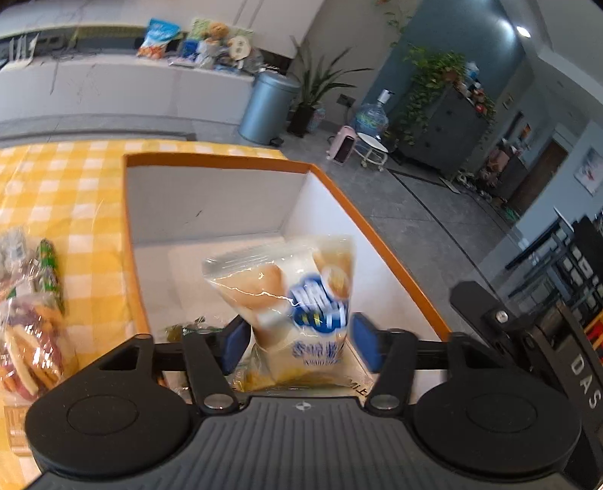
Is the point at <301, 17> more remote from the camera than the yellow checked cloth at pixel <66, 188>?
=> yes
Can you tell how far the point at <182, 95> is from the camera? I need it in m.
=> approximately 1.269 m
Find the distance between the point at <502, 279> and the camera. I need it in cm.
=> approximately 178.6 cm
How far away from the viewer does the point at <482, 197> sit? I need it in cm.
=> approximately 355.2 cm
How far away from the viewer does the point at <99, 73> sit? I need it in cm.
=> approximately 92.9 cm
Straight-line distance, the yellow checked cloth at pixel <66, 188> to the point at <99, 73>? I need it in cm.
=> approximately 123.3 cm
